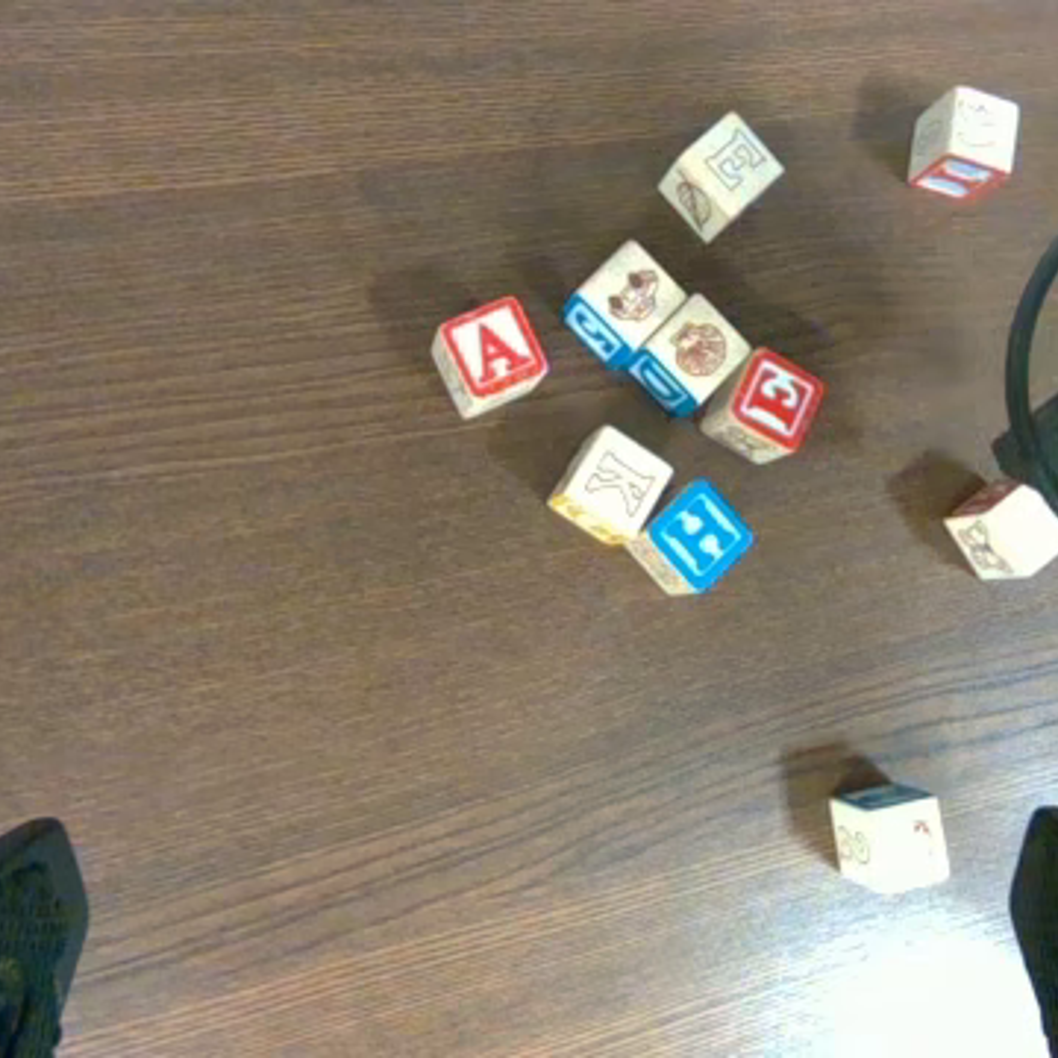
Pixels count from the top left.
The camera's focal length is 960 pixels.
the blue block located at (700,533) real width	3.0 centimeters
